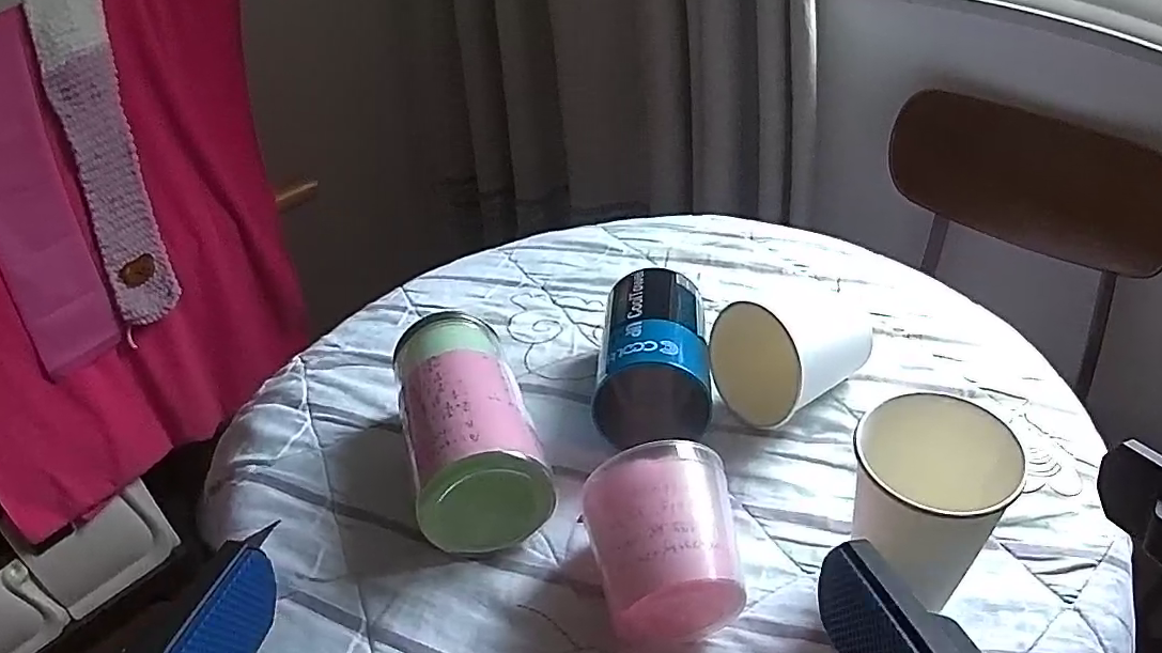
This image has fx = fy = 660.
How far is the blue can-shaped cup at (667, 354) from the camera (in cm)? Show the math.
Real size ~ 6.1 cm
Edge pixels: (597, 363), (708, 350)
Size in pixels = sqrt((708 - 597)**2 + (363 - 350)**2) = 112 px
Depth = focal length * real size / size in pixels = 660 * 6.1 / 112 = 35.9 cm
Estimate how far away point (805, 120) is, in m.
0.881
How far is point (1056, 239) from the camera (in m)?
0.671
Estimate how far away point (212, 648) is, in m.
0.085
